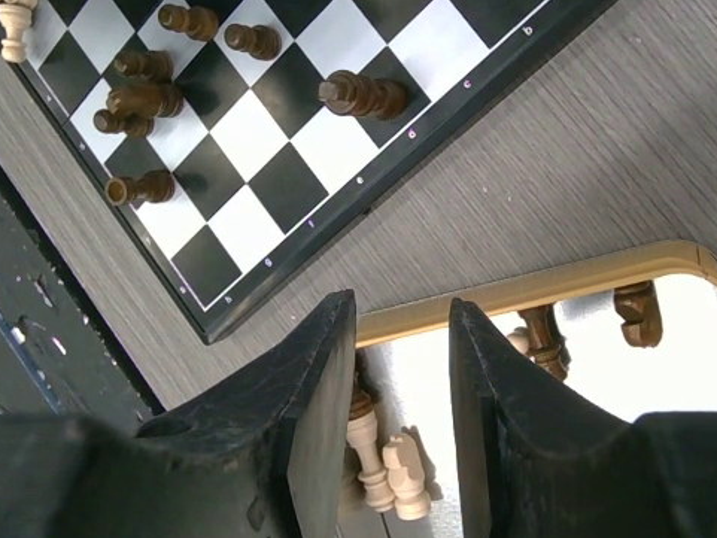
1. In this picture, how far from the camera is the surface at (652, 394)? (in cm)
Approximately 26.6 centimetres
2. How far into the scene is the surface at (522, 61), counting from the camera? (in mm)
Approximately 251 millimetres
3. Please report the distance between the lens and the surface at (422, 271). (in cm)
Approximately 30.2 centimetres
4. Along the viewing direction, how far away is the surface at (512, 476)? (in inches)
Approximately 2.4 inches
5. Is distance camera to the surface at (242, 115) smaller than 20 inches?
Yes
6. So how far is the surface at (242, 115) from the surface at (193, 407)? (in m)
Approximately 0.240 metres
